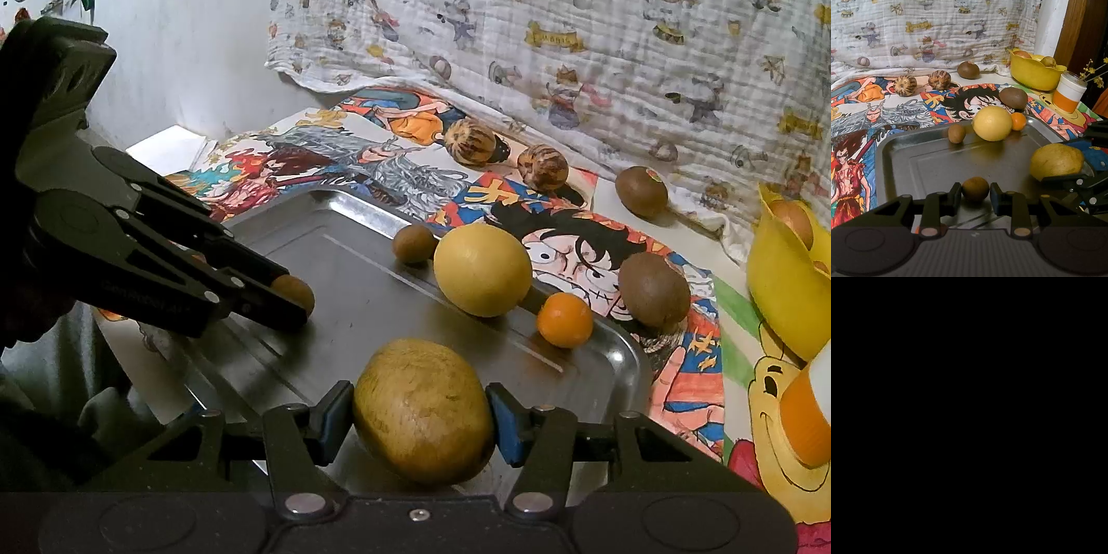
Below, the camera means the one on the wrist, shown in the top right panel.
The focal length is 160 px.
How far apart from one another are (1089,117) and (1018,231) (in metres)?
0.510

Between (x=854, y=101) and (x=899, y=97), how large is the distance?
0.113 metres

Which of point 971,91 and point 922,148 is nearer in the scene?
point 922,148

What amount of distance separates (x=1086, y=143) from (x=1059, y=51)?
0.522 m

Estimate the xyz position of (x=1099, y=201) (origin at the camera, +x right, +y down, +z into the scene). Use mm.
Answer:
(111, 52, 92)

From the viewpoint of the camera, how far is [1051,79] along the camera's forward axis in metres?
0.414

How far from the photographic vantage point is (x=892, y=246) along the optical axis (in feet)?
0.144

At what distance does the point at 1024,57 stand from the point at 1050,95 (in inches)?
6.06

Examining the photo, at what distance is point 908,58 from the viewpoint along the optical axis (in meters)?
0.361

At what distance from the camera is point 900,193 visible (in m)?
0.157

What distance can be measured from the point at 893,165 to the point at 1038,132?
26.1cm

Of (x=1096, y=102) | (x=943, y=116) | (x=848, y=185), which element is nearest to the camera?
(x=848, y=185)

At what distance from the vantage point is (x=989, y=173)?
0.199 metres

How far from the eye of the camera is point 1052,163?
0.159 m

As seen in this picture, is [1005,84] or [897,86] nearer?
[897,86]

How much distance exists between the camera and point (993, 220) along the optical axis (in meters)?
0.149

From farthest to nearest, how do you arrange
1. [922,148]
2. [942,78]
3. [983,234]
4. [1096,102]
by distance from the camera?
[1096,102], [942,78], [922,148], [983,234]

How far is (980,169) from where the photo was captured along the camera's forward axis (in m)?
0.202

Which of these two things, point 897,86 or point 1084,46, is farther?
point 1084,46

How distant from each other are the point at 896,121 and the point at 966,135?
12.7 cm

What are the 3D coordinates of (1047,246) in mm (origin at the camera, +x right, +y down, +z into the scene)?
(29, 40, 43)

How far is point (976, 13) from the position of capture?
354mm

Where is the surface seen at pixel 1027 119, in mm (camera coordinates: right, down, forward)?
(120, -40, 310)
